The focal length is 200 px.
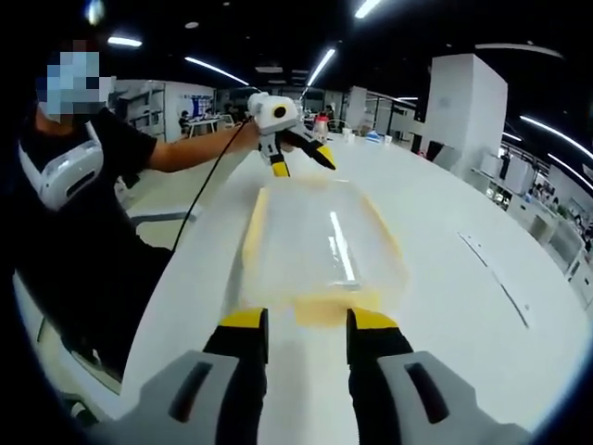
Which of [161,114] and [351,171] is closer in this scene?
[351,171]

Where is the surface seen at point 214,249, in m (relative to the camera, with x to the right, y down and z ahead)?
(-0.135, 0.033, 0.264)

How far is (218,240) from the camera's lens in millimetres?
282

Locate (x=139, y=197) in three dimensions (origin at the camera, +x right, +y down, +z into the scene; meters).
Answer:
(-2.247, -0.404, 1.891)

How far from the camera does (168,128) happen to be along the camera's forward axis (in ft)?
12.05

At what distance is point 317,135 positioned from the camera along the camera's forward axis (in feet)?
3.23

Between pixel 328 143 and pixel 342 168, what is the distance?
0.54 m

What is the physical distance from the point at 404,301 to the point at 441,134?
331.6 cm

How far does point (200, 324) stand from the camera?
16.3 centimetres

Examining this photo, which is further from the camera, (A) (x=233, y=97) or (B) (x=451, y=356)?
(A) (x=233, y=97)

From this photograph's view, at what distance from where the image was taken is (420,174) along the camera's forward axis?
2.601ft

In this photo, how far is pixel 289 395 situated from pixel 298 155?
83.3cm

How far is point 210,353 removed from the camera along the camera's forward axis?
0.06 meters

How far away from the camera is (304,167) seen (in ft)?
2.12

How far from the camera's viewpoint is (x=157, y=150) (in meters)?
0.34

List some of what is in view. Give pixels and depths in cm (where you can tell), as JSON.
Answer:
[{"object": "cable", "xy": [196, 197]}, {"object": "black shirt", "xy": [83, 204]}, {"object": "clear storage box", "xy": [320, 237]}, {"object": "white table", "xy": [445, 213], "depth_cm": 45.4}, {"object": "thin strip", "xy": [494, 273]}]

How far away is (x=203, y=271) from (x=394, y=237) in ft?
1.03

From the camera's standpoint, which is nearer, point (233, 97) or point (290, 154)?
point (290, 154)
